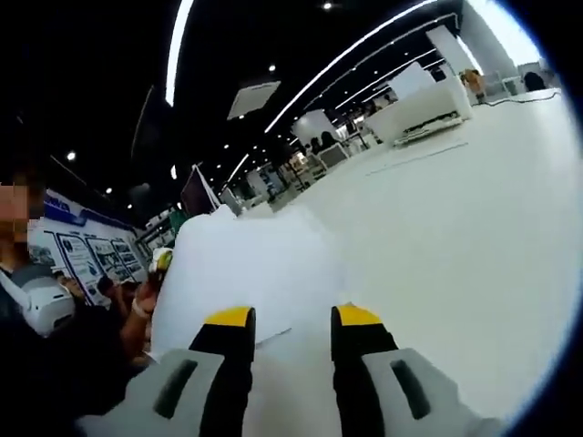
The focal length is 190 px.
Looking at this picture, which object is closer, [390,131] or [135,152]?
[390,131]

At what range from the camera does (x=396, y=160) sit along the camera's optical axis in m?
0.436

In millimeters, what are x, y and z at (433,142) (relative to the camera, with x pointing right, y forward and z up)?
(376, 381, 211)

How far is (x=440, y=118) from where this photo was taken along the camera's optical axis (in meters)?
0.462

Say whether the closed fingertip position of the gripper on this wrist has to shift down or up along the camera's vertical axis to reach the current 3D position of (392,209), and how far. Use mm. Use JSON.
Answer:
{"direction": "up", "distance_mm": 71}

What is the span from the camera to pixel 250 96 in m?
2.911

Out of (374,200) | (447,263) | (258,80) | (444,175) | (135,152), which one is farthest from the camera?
(258,80)

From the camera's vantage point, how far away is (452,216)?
13.7 cm

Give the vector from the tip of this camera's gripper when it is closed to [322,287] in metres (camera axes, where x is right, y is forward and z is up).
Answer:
(0.018, 0.049, -0.008)

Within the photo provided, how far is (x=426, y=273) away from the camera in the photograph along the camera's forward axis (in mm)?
110

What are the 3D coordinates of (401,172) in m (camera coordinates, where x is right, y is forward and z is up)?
(0.221, 0.338, 0.099)

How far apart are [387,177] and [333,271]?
281 mm

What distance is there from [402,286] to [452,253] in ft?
0.156

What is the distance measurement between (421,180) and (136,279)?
4003 mm

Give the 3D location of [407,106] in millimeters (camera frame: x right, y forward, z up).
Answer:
(404, 498, 401)

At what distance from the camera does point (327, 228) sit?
31.2 cm

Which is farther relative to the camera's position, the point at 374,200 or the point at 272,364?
the point at 374,200

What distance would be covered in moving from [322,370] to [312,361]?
0.012 m

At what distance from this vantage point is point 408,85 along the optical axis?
2.006 feet

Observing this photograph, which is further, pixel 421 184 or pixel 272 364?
pixel 421 184

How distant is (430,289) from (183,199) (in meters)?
1.225

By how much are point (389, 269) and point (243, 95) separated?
3.551m

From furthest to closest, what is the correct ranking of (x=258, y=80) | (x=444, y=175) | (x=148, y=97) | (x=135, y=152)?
(x=258, y=80) > (x=135, y=152) > (x=148, y=97) > (x=444, y=175)

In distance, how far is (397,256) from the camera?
14.9cm

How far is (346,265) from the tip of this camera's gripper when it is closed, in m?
0.075

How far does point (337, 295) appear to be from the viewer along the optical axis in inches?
6.06

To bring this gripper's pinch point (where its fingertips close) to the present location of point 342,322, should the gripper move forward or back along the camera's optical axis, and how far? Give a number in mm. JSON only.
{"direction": "back", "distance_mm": 45}
